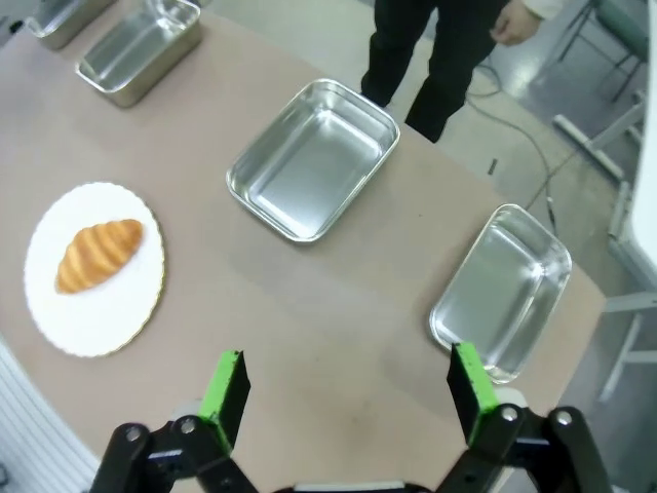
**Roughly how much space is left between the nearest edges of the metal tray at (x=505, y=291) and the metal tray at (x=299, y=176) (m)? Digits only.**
0.14

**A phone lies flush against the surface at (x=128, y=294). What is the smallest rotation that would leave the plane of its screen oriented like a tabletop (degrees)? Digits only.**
10

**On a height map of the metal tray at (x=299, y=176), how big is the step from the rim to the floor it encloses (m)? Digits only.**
0.05

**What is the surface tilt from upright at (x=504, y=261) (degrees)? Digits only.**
88

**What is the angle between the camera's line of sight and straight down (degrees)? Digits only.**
13

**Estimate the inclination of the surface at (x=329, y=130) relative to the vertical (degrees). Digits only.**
87

